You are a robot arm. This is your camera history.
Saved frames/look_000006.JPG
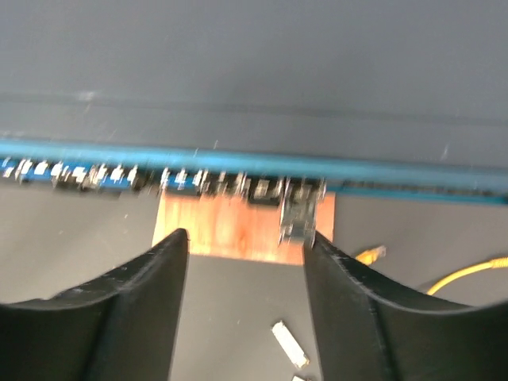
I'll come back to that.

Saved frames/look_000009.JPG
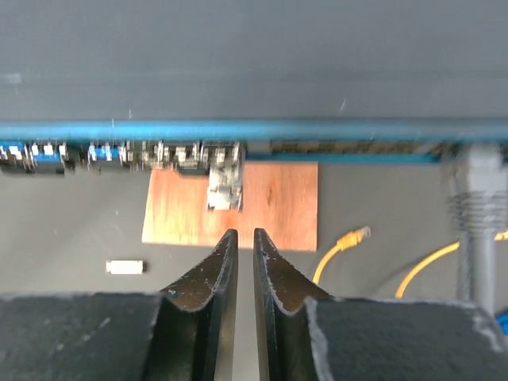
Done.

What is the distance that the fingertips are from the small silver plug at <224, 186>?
3.5 centimetres
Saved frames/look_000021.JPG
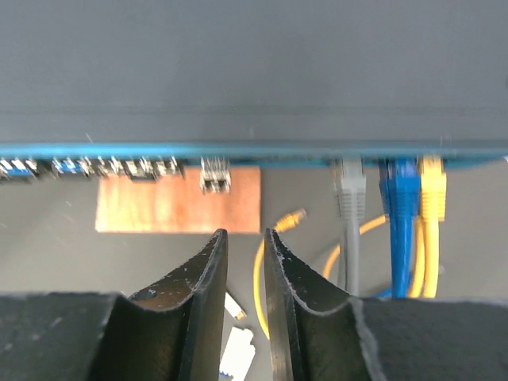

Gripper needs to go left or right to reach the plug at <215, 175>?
left
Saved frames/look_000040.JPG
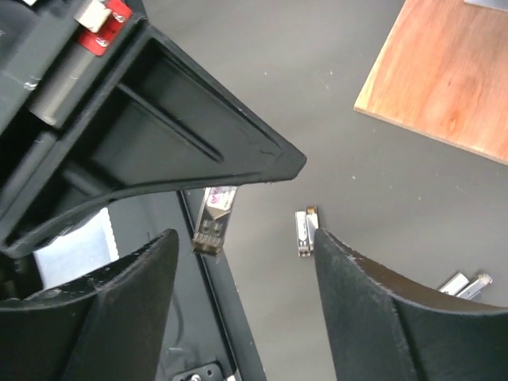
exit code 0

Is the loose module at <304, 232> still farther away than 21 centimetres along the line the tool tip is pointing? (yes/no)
no
